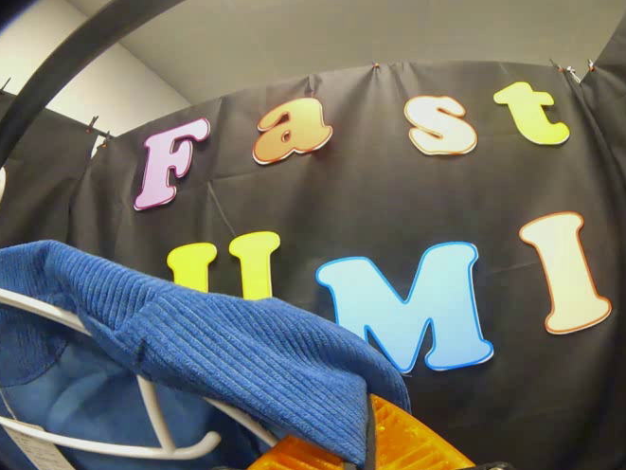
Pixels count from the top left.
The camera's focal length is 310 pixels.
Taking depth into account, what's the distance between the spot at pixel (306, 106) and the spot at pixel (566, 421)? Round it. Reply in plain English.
approx 111 cm
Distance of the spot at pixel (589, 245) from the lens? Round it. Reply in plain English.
The camera is 46 cm from the spot at pixel (589, 245).
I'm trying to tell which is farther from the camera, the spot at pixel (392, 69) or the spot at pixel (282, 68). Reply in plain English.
The more distant is the spot at pixel (282, 68).
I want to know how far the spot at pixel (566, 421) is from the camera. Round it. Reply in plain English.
That's 34 cm.
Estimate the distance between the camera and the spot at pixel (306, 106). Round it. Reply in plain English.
Looks like 80 cm.
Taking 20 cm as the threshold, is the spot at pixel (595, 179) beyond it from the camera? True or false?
true
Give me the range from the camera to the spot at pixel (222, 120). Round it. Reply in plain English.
The spot at pixel (222, 120) sits about 87 cm away.
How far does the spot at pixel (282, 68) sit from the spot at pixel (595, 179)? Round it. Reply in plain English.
Estimated: 245 cm.
